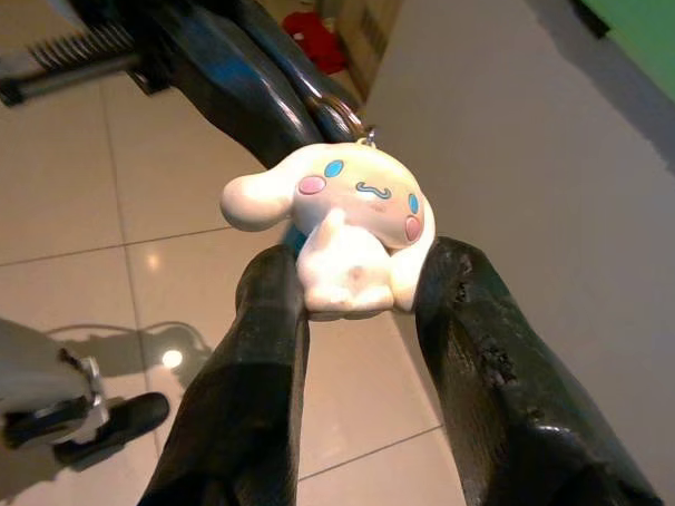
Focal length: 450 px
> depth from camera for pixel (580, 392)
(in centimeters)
That's 6.2 cm.
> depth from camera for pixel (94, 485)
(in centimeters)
That's 70.7 cm.
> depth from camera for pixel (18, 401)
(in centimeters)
That's 42.9 cm.
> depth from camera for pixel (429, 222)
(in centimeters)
That's 9.9 cm.
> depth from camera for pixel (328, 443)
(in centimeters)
That's 83.0 cm.
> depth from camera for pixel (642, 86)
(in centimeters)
That's 44.1 cm.
